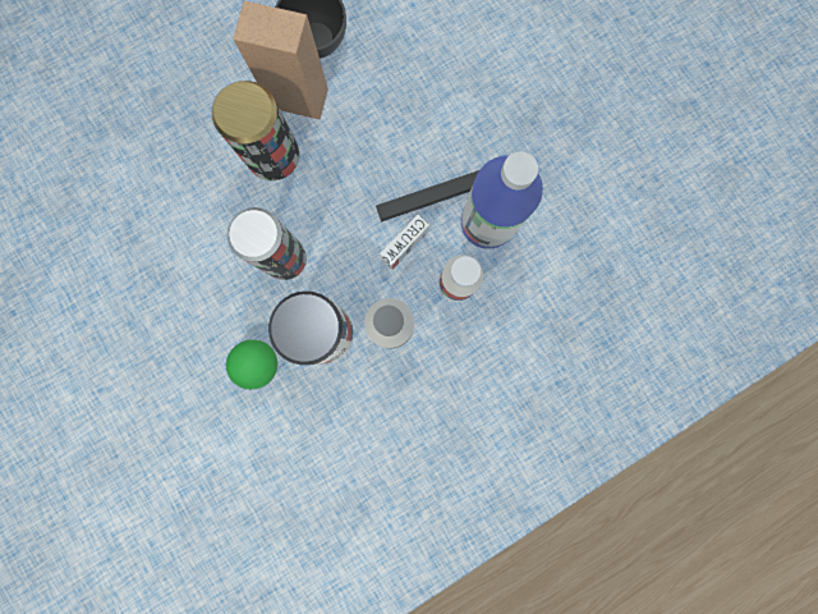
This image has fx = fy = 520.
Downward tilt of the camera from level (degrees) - 85°
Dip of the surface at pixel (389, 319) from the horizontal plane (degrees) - 0°
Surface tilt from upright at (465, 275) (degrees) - 90°
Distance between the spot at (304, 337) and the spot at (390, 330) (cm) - 9 cm
